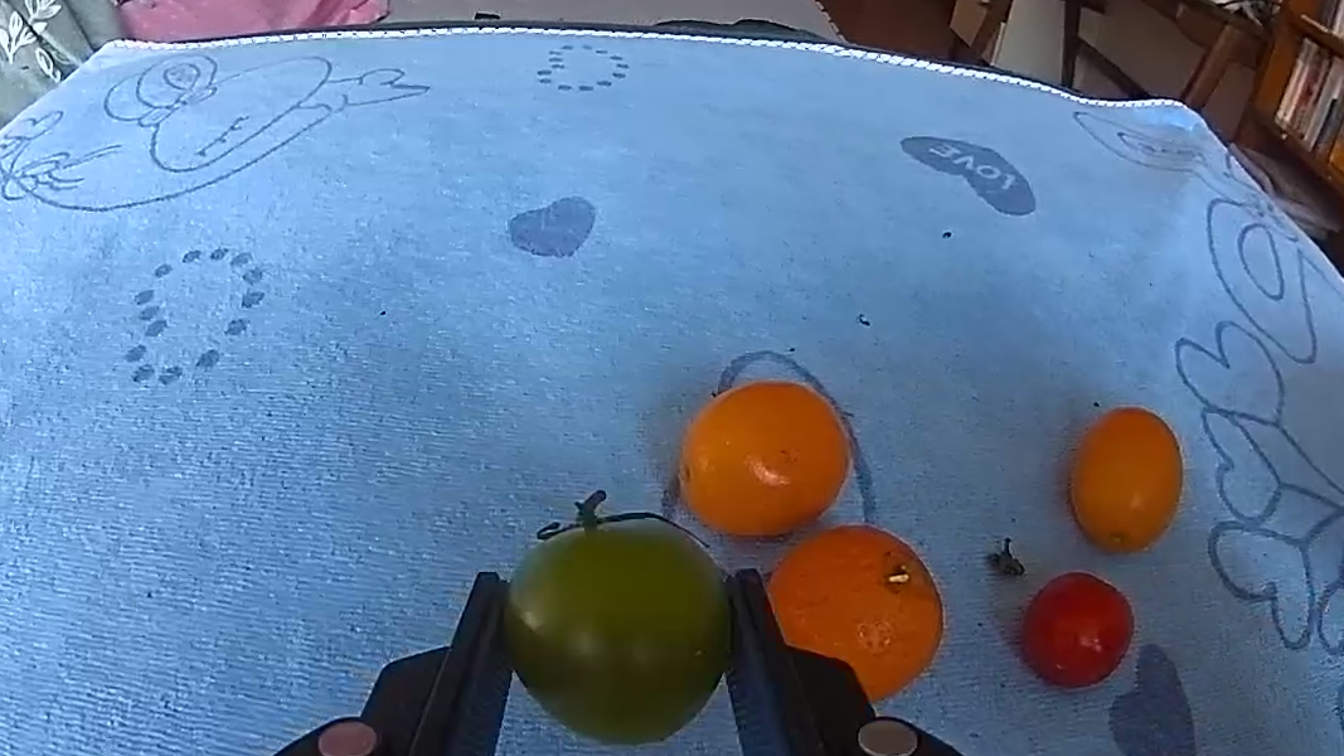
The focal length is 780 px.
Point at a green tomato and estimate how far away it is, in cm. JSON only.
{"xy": [616, 636], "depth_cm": 10.1}
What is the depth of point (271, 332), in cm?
22.2
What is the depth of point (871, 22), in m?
3.008
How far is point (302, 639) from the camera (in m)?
0.157
